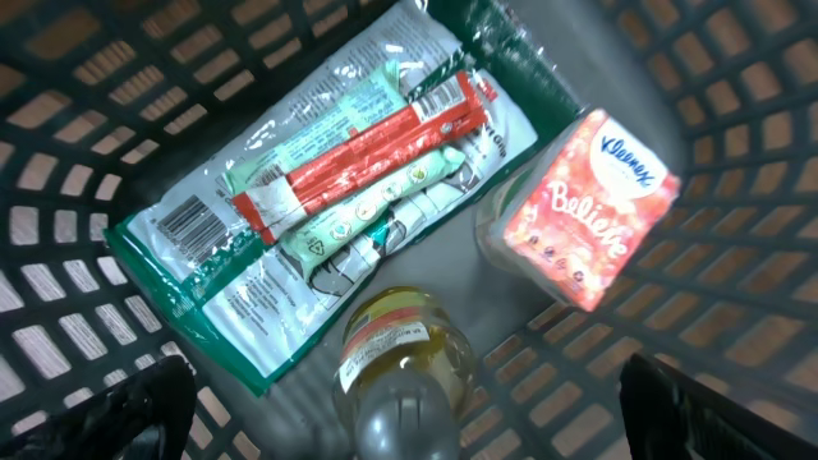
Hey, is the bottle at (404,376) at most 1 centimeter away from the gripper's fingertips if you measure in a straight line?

nope

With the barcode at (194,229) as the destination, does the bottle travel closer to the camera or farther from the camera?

farther

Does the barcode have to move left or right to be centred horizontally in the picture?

right

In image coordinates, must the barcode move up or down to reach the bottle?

down

